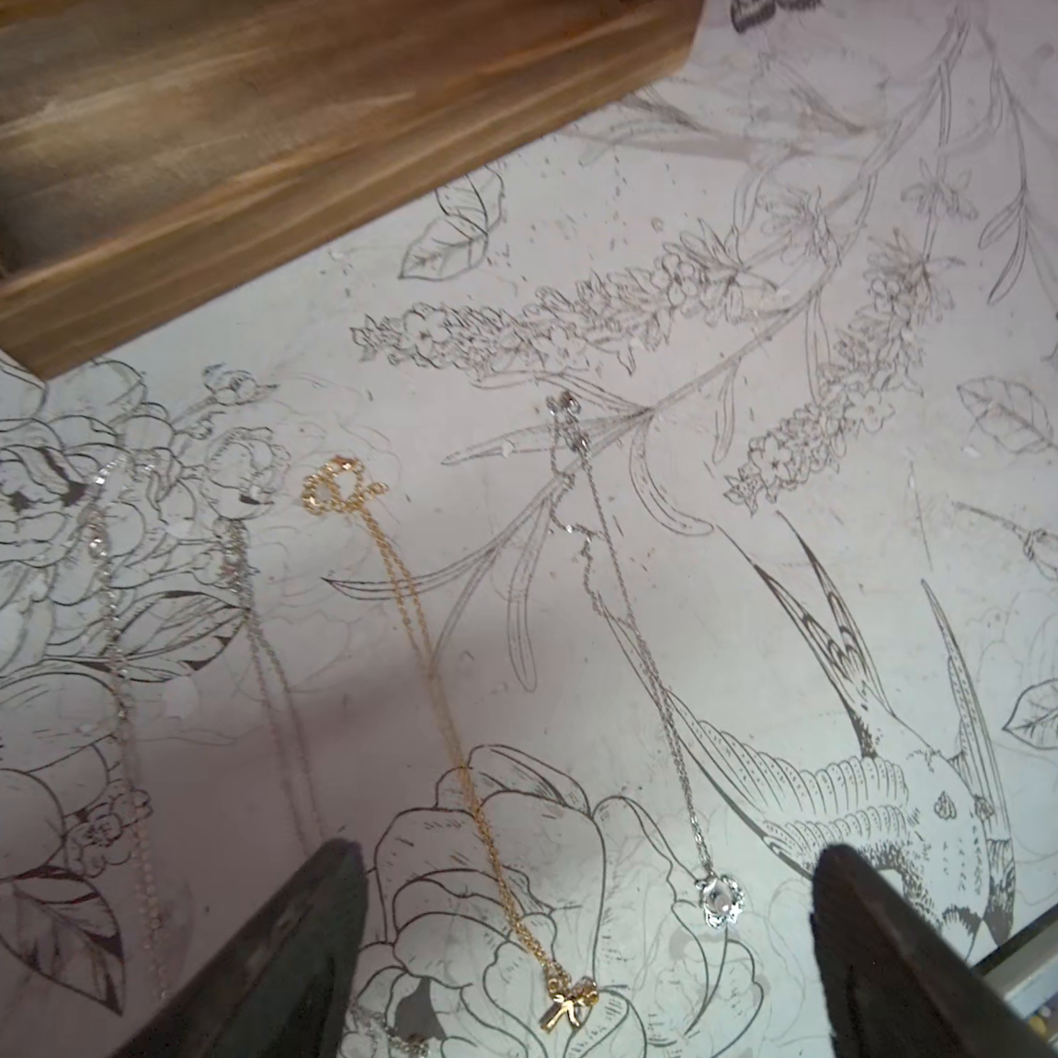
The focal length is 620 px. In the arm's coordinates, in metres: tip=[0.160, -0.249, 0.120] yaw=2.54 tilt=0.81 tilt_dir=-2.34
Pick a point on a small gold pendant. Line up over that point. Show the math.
Small gold pendant: pixel (575, 1001)
Spot straight below the gripper: (532, 813)
Offset right in the image ≈ 0.015 m
Offset up in the image ≈ -0.049 m
Image right, in the arm's axes = (cos(yaw), sin(yaw)) = (cos(2.54), sin(2.54)) = (-0.824, 0.566)
Image up, in the arm's axes = (-sin(yaw), cos(yaw)) = (-0.566, -0.824)
Move = offset right × image right + offset up × image up = 0.015 × (-0.824, 0.566) + (-0.049) × (-0.566, -0.824) = (0.015, 0.049) m
Goal = tip + move = (0.160, -0.249) + (0.015, 0.049) = (0.175, -0.200) m
Length of the move = √(0.015² + 0.049²) = 0.051 m
Lined up before the move (within 0.02 m)? 0.051 ≥ 0.02, so no
